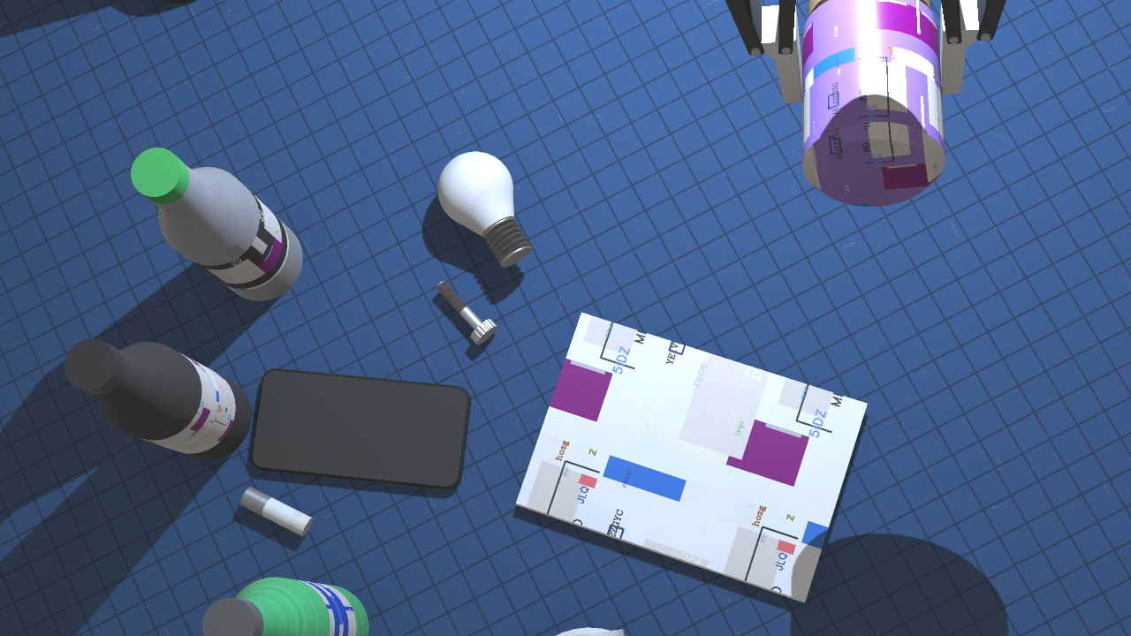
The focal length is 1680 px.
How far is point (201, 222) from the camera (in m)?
1.041
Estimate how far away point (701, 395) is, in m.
1.155
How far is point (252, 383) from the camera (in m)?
1.196
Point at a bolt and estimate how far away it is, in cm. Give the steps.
Position in the image: (468, 315)
Opposite edges: (443, 281), (488, 337)
Apparent size = √((488 − 443)² + (337 − 281)²) = 72 px
Physical size ≈ 5.3 cm
Depth = focal length × physical size ÷ apparent size = 1680 × 5.3 ÷ 72 = 123.7 cm
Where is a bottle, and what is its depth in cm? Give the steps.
Position in the image: (163, 397)
Opposite edges: (139, 437), (174, 350)
Apparent size = √((174 − 139)² + (437 − 350)²) = 94 px
Physical size ≈ 5.8 cm
Depth = focal length × physical size ÷ apparent size = 1680 × 5.8 ÷ 94 = 103.7 cm
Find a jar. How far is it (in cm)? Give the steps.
Position in the image: (871, 100)
Opposite edges: (802, 103), (941, 103)
Apparent size = 941 − 802 = 139 px
Physical size ≈ 6.9 cm
Depth = focal length × physical size ÷ apparent size = 1680 × 6.9 ÷ 139 = 83.4 cm
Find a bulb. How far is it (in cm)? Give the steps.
Position in the image: (483, 203)
Opposite edges: (449, 162), (528, 241)
Apparent size = √((528 − 449)² + (241 − 162)²) = 112 px
Physical size ≈ 7.7 cm
Depth = focal length × physical size ÷ apparent size = 1680 × 7.7 ÷ 112 = 115.5 cm
